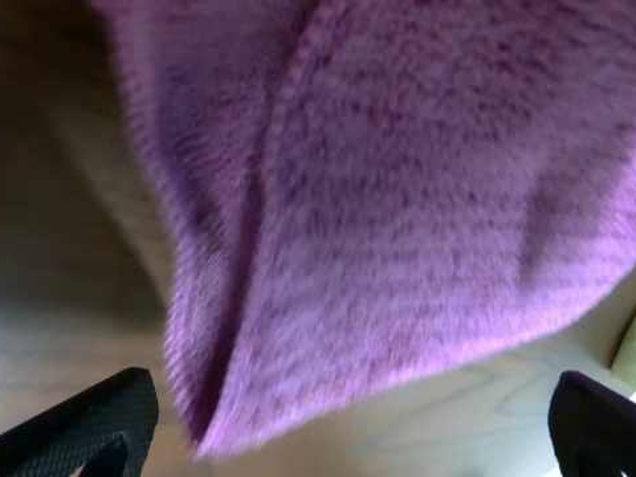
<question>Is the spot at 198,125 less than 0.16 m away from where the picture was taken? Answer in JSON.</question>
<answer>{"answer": true}</answer>
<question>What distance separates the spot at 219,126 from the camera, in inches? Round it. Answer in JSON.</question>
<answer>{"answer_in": 3}</answer>
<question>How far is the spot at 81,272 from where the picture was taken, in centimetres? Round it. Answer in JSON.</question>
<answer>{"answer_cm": 9}</answer>
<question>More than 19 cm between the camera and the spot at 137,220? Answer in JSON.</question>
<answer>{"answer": false}</answer>
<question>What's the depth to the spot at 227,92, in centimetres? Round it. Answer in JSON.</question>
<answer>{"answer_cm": 8}</answer>
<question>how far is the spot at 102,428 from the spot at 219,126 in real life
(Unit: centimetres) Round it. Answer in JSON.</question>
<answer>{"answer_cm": 6}</answer>
